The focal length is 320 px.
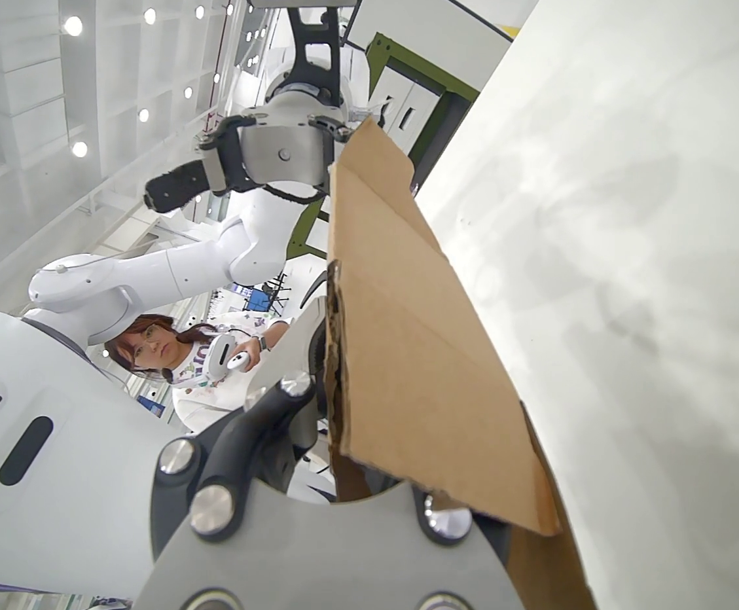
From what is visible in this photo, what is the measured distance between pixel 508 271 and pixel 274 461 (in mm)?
301

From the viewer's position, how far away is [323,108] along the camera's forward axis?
21.3 centimetres

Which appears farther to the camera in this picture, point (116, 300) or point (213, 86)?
point (213, 86)

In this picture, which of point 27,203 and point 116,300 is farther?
point 27,203

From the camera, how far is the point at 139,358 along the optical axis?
0.882 meters

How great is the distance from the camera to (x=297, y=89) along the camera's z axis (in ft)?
0.726

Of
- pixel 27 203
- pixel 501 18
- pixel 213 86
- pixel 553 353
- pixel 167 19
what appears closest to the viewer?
pixel 553 353

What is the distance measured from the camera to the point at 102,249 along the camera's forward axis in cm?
417.4

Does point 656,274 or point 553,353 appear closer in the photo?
point 656,274

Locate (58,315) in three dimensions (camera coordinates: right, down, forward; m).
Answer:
(-0.441, 0.017, 0.395)

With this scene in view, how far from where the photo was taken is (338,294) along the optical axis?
7.8cm

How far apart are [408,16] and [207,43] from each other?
5620mm

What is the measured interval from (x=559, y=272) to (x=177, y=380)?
1.078m

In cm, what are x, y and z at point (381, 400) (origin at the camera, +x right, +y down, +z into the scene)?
(0.3, 2.0, 6.9)

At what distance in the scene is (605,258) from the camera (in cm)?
22.7

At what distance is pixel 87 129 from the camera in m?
3.602

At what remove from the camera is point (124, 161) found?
4241mm

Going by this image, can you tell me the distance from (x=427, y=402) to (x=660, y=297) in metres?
0.199

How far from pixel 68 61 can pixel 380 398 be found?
18.677 feet

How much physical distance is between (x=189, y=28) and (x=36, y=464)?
21.045 ft

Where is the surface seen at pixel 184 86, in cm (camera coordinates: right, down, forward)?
(-309.0, -369.2, 469.8)

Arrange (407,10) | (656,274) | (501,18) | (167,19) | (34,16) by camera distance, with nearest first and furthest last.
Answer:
(656,274) < (407,10) < (501,18) < (34,16) < (167,19)

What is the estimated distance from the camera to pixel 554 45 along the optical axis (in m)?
0.332
